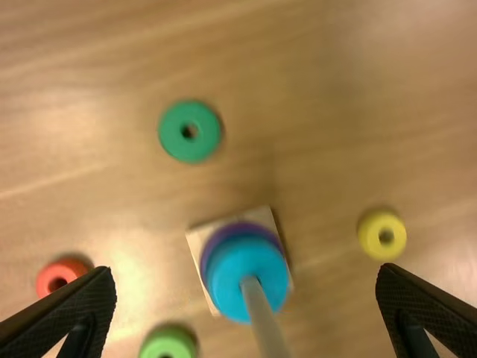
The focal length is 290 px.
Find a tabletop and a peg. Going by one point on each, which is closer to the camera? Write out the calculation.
Tabletop: at (335, 111), depth ≈ 30.7 cm
Peg: at (267, 322), depth ≈ 15.6 cm
Depths: 15.6 < 30.7
Answer: peg
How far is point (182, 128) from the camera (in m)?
0.273
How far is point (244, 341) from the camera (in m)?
0.297
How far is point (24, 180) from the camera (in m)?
0.272
